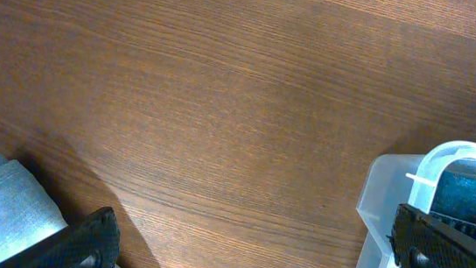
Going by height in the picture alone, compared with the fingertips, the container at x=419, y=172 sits higher.
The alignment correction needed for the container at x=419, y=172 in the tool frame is 10.8cm to the right and 4.1cm down.
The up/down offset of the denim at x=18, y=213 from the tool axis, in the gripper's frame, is 13.0cm down.
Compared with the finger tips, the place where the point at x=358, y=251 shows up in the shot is lower.
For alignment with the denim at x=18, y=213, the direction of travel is left.
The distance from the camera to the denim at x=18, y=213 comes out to 27.4cm.
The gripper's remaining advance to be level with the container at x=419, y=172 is 8.3cm.
